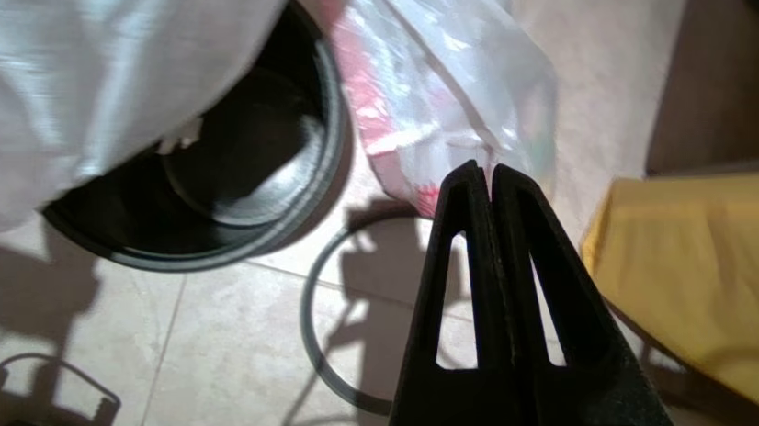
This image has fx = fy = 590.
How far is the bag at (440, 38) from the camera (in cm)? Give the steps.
Real size: about 15.7 cm
Edge pixels: (341, 71), (510, 16)
Size in pixels = sqrt((510 - 341)^2 + (71 - 16)^2) = 178 px
Distance from the camera = focal length * real size / size in pixels = 590 * 15.7 / 178 = 52.0 cm
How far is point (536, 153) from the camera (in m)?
0.631
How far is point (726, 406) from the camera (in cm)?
77.0
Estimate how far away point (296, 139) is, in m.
0.708
